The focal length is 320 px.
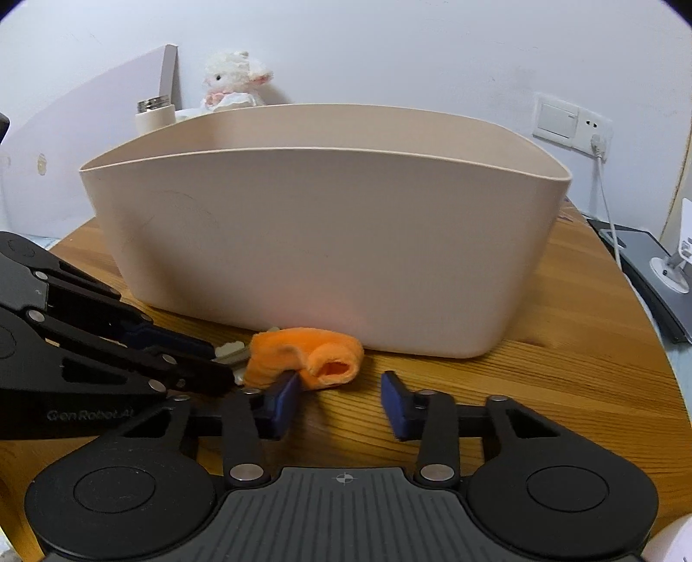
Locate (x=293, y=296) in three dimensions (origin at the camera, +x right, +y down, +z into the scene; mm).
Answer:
(-27, -4, 159)

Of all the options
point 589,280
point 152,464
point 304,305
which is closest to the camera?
point 152,464

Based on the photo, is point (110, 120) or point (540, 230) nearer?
point (540, 230)

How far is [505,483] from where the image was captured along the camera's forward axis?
0.166 ft

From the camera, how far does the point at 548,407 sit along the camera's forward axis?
0.509 ft

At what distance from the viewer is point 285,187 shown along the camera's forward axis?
11.7cm

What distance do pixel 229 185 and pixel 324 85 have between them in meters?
0.55

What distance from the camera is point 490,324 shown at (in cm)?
15.5

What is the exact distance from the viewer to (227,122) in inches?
11.05

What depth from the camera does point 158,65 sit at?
49.2cm

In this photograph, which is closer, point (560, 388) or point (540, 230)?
point (540, 230)

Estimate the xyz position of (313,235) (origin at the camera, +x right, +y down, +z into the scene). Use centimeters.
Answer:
(-1.4, -2.8, 13.1)

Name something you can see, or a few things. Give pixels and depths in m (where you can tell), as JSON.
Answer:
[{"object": "white plush lamb", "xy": [236, 85], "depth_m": 0.466}, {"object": "orange plush", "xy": [302, 357], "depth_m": 0.140}, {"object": "phone stand", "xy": [675, 263]}, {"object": "cream bottle", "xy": [153, 115], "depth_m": 0.344}, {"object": "cable", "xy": [597, 137]}]

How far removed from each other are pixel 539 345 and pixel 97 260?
423 mm

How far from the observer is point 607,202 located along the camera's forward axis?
485 mm

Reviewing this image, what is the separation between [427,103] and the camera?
1.640 feet

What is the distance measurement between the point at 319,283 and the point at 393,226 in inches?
1.83

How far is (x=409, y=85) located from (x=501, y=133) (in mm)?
372
